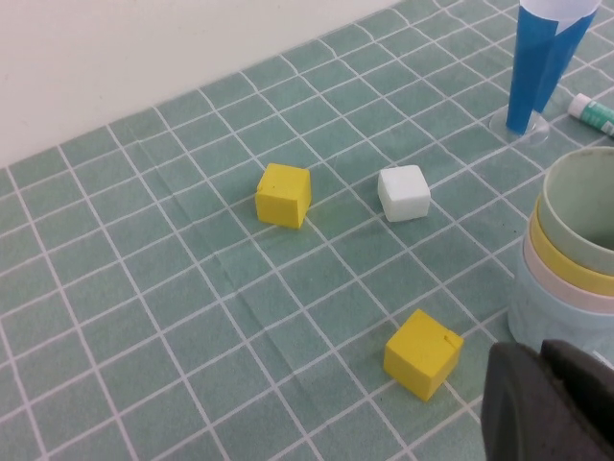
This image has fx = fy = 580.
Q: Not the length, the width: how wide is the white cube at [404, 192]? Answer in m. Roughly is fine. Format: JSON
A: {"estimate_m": 0.04}
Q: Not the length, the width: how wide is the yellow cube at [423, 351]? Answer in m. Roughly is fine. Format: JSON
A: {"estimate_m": 0.04}
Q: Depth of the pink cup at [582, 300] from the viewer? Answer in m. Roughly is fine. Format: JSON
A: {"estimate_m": 0.32}
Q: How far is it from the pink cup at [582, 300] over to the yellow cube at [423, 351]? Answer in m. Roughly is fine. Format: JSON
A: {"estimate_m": 0.10}
